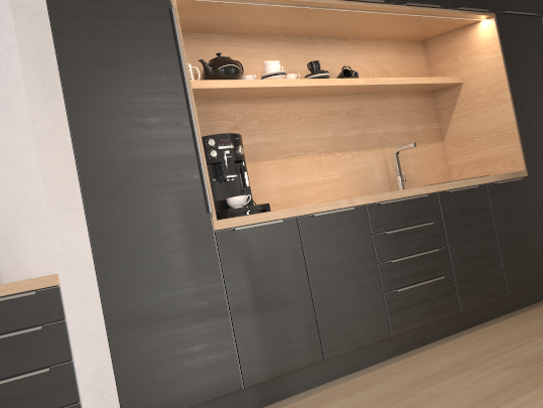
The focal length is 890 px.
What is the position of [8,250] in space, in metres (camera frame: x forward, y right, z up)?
(3.65, -1.03, -0.18)

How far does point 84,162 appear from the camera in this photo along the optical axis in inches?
139

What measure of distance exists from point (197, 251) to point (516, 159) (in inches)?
107

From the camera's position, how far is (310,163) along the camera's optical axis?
5.21 meters

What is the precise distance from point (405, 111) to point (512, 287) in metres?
1.37

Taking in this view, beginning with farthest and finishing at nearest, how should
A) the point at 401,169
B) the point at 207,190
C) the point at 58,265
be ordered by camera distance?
the point at 401,169, the point at 207,190, the point at 58,265

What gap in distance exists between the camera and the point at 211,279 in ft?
12.6

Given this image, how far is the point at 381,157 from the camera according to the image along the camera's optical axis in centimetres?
564

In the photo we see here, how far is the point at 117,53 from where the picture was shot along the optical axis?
12.2ft

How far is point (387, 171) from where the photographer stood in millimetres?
5655

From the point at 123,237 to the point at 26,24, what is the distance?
89cm

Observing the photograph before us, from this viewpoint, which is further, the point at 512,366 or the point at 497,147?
the point at 497,147

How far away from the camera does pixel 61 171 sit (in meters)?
3.46

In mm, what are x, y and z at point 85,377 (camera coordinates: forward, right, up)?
(3394, -684, -639)

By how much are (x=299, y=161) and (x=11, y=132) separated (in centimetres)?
199

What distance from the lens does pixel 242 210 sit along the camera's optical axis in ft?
13.3

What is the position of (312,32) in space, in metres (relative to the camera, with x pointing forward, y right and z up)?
(5.27, 0.24, 1.01)

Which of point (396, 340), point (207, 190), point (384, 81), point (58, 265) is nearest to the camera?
point (58, 265)

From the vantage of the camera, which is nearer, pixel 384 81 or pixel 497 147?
pixel 384 81

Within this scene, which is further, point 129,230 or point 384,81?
point 384,81

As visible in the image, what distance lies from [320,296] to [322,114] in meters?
1.46

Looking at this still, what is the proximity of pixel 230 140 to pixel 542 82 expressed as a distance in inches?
109

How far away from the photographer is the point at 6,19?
3.46 meters
